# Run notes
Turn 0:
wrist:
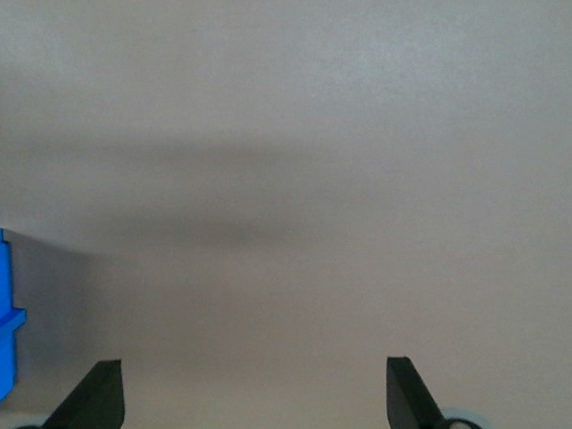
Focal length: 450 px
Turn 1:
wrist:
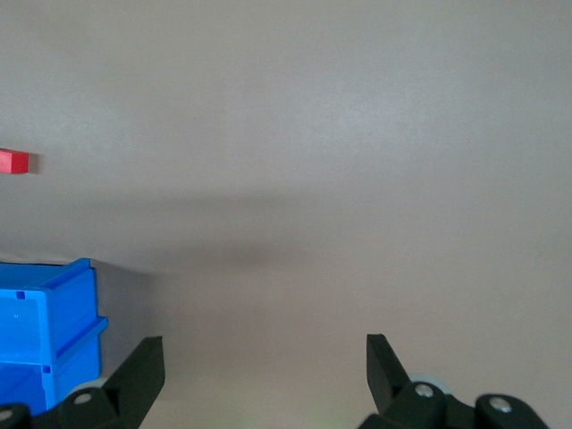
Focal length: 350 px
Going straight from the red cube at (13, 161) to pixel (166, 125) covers 0.262 m.
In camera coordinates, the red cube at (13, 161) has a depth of 0.572 m.
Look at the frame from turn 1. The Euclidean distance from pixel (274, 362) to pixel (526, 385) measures 0.469 m.
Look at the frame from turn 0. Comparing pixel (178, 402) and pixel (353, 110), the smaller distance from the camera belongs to pixel (353, 110).
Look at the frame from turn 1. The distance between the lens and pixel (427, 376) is 0.639 m.
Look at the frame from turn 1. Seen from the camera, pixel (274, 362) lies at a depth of 0.653 m.
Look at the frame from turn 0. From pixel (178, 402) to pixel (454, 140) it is 0.517 m.
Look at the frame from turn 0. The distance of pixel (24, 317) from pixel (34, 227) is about 0.135 m.
